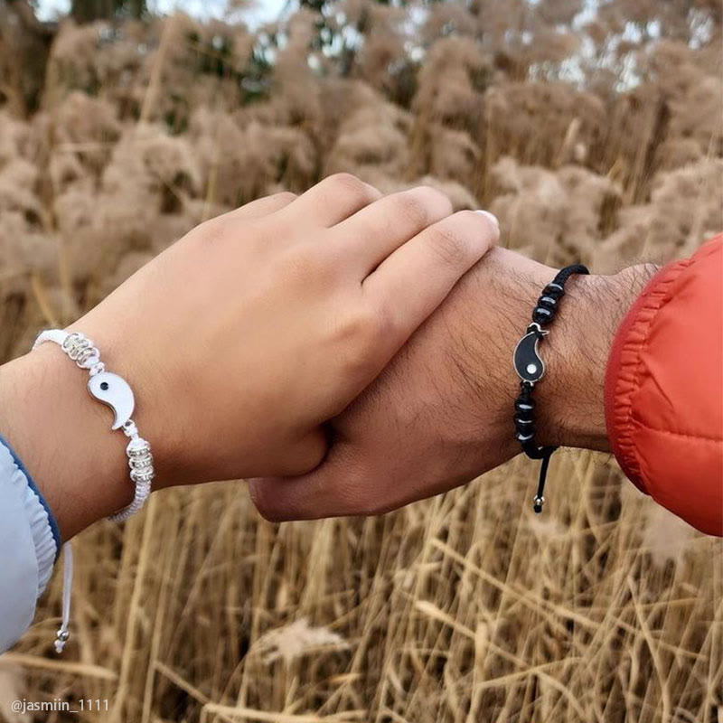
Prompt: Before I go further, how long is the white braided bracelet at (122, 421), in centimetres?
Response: Roughly 9.2 cm

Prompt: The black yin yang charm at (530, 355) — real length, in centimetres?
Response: Roughly 1.8 cm

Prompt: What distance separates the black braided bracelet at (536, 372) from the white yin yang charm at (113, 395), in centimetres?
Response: Roughly 12.9 cm

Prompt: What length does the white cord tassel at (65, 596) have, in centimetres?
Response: Roughly 3.4 cm

